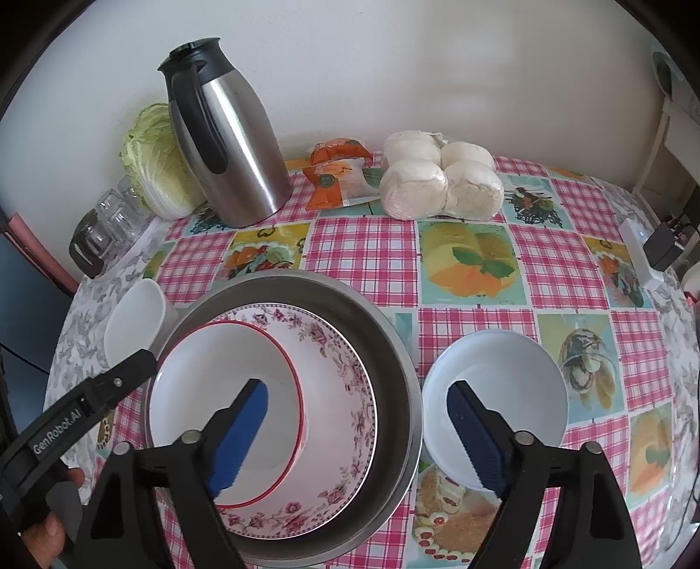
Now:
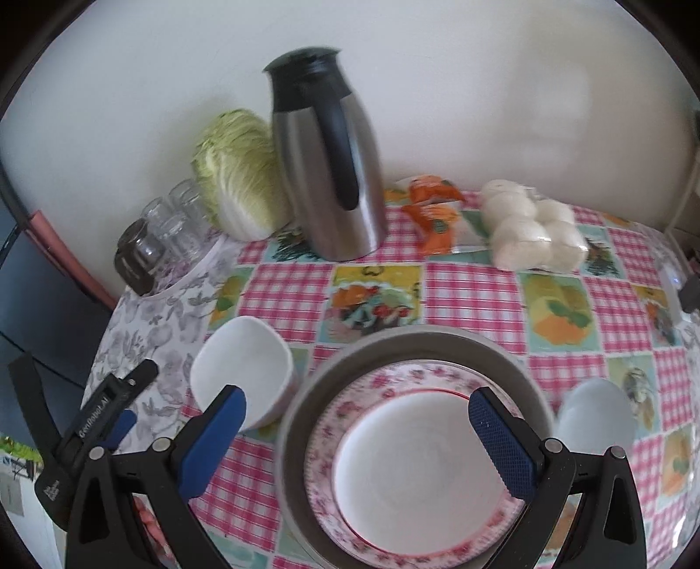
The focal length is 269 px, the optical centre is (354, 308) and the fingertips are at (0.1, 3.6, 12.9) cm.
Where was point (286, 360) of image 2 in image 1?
[161, 313]
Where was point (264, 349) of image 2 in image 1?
[149, 305]
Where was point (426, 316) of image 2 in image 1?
[305, 269]
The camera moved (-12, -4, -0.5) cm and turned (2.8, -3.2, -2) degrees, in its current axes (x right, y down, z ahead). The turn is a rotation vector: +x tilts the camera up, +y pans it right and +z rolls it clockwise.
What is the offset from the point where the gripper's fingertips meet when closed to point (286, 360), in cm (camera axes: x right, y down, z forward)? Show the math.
Same point in image 1: (161, 313)
Lens distortion: too large to triangulate
Estimated depth ≈ 23.6 cm
Right of the camera ≈ -6.2 cm
Down from the camera ≈ 4.7 cm
Offset = (right, down, depth) - fingertips = (-6.2, 4.7, 23.6) - (0.1, 3.6, 12.9) = (-6.3, 1.1, 10.7) cm
Between the fingers? no
